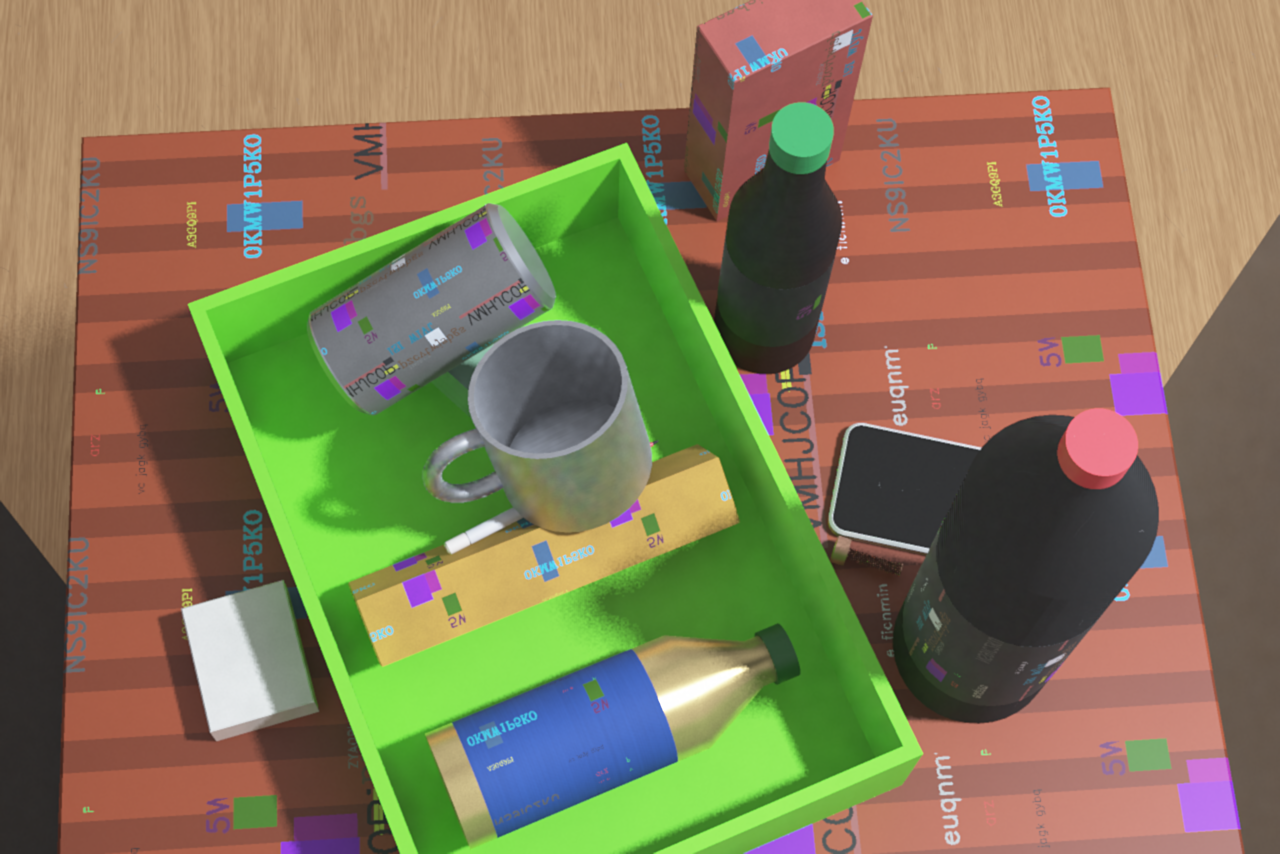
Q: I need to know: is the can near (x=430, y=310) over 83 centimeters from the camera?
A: Yes.
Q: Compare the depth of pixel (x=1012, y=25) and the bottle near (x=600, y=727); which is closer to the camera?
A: The bottle near (x=600, y=727) is in front.
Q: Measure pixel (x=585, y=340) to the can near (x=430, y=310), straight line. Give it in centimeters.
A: The distance is about 8.3 centimeters.
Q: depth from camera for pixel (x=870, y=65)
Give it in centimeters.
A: Depth: 233.2 centimeters.
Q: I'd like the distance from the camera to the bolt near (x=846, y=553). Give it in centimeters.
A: I'd estimate 114.8 centimeters.
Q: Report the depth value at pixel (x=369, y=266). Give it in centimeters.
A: That's 116.0 centimeters.
